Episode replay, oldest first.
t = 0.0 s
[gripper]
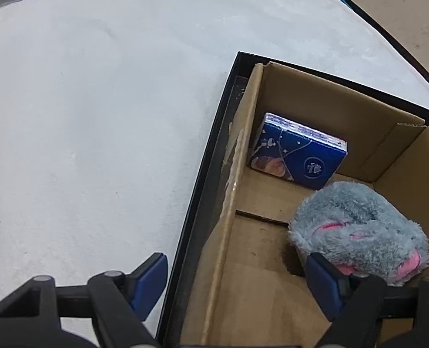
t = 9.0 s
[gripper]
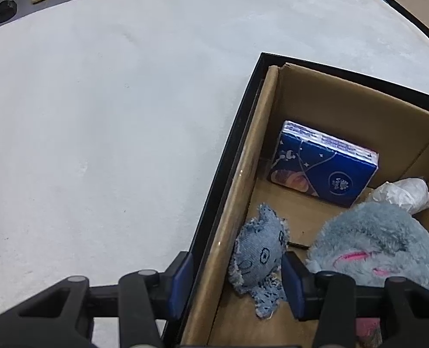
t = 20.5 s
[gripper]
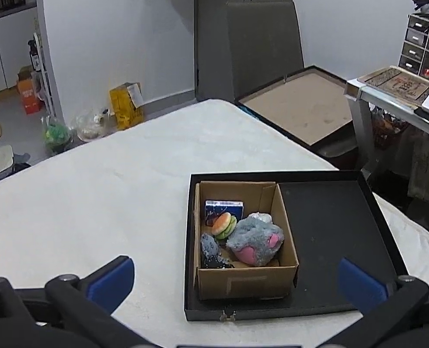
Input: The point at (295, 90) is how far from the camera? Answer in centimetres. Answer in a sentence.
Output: The point at (295, 90) appears at a camera distance of 112.7 centimeters.
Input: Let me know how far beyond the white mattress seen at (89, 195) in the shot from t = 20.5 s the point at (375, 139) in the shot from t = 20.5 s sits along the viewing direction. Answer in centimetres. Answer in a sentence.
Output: With the white mattress seen at (89, 195) in the shot from t = 20.5 s set to zero depth, the point at (375, 139) in the shot from t = 20.5 s sits at 18.3 centimeters.
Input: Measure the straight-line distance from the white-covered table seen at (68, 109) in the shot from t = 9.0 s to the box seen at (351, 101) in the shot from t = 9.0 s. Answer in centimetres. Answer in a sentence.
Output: The actual distance between the white-covered table seen at (68, 109) in the shot from t = 9.0 s and the box seen at (351, 101) in the shot from t = 9.0 s is close to 28.0 centimeters.
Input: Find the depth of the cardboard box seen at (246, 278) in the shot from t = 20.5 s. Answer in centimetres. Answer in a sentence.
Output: Along the camera's viewing axis, the cardboard box seen at (246, 278) in the shot from t = 20.5 s is 46.0 centimeters out.
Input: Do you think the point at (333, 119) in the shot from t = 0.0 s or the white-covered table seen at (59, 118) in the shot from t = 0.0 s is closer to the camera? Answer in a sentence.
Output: Of the point at (333, 119) in the shot from t = 0.0 s and the white-covered table seen at (59, 118) in the shot from t = 0.0 s, nearest the camera position is the point at (333, 119) in the shot from t = 0.0 s.
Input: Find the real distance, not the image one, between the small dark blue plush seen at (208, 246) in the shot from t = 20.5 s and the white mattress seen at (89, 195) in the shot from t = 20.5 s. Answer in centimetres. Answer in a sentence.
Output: Between the small dark blue plush seen at (208, 246) in the shot from t = 20.5 s and the white mattress seen at (89, 195) in the shot from t = 20.5 s, the distance is 34.7 centimeters.
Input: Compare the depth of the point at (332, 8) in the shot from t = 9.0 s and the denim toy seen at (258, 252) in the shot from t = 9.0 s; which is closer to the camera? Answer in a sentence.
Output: Out of the point at (332, 8) in the shot from t = 9.0 s and the denim toy seen at (258, 252) in the shot from t = 9.0 s, closest to the camera is the denim toy seen at (258, 252) in the shot from t = 9.0 s.
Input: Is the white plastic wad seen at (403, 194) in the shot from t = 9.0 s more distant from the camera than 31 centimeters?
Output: No
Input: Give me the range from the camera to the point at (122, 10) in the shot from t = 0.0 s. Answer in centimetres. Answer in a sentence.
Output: The depth of the point at (122, 10) in the shot from t = 0.0 s is 45.0 centimeters.
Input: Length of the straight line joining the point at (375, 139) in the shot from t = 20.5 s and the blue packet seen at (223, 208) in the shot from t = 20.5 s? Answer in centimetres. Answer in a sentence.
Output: The actual distance between the point at (375, 139) in the shot from t = 20.5 s and the blue packet seen at (223, 208) in the shot from t = 20.5 s is close to 59.6 centimeters.
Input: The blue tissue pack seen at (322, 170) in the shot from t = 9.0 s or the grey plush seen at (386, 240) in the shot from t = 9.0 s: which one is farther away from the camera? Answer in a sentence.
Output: Given the blue tissue pack seen at (322, 170) in the shot from t = 9.0 s and the grey plush seen at (386, 240) in the shot from t = 9.0 s, the farther one from the lens is the blue tissue pack.
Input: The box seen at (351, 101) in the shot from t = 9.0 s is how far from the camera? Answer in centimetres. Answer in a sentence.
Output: From where the picture was taken, the box seen at (351, 101) in the shot from t = 9.0 s is about 19.3 centimeters away.
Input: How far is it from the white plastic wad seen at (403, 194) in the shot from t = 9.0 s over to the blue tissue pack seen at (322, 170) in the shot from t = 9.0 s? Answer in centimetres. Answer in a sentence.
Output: The distance from the white plastic wad seen at (403, 194) in the shot from t = 9.0 s to the blue tissue pack seen at (322, 170) in the shot from t = 9.0 s is 6.1 centimeters.
